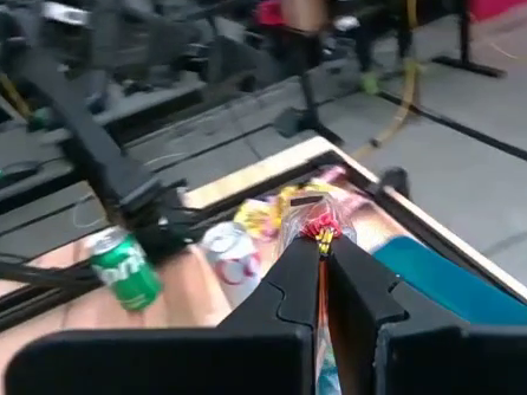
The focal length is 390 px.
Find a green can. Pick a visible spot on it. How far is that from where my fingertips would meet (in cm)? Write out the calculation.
Where the fingertips would meet: at (325, 247), depth ≈ 10.9 cm
Green can: at (128, 276), depth ≈ 53.8 cm
Ahead = object depth − fingertip depth = 53.8 − 10.9 = 42.9 cm
Right of the fingertips ≈ -23.6 cm
Down from the fingertips ≈ 11.3 cm
Straight-line distance = √(ahead² + right² + down²) = √(42.9² + (-23.6)² + 11.3²) = 50.2 cm
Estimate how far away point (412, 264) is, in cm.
48.3
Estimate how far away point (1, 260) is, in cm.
60.5
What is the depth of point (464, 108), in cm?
259.9
